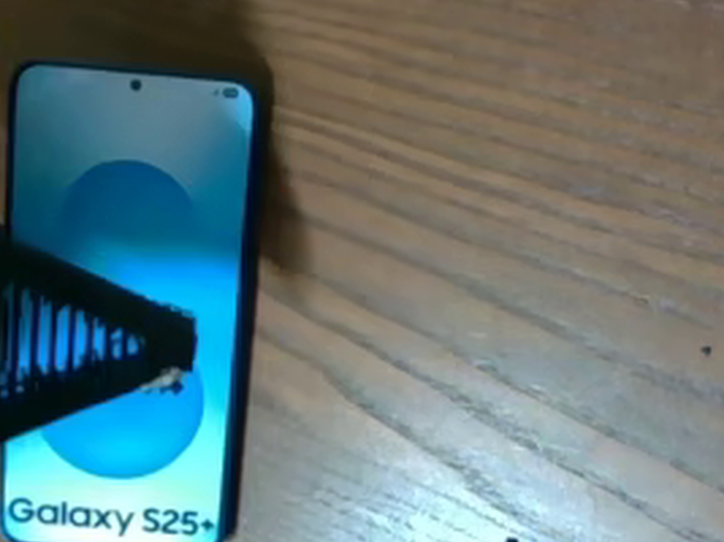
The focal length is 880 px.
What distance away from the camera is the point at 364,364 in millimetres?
262

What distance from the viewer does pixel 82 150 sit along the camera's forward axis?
0.27m

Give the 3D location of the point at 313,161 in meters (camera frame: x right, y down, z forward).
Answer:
(-0.015, -0.032, 0.264)

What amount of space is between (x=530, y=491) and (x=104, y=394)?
11.9cm

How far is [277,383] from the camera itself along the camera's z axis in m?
0.28

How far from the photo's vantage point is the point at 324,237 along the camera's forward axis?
26.4 cm

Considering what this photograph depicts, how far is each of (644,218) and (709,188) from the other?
16 mm

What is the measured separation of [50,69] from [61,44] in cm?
4.5

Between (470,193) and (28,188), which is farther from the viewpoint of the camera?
(28,188)

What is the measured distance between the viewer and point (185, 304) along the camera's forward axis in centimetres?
27.0

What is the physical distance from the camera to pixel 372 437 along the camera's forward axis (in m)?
0.26

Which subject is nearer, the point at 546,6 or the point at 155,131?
the point at 546,6

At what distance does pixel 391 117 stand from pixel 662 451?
113 mm

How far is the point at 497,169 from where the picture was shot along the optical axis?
239mm

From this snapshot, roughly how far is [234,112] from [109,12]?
2.75 inches

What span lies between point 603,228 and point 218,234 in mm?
110

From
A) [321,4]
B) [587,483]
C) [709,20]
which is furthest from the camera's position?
[321,4]

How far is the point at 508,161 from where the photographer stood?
0.24 m

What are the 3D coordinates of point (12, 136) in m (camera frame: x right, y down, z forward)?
(-0.110, -0.042, 0.269)

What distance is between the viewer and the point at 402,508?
0.854ft

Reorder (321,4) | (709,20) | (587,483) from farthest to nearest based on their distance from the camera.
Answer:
1. (321,4)
2. (587,483)
3. (709,20)

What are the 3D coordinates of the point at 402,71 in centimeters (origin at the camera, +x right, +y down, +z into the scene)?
(1.0, -5.5, 24.9)

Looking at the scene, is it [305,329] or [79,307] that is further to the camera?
[305,329]
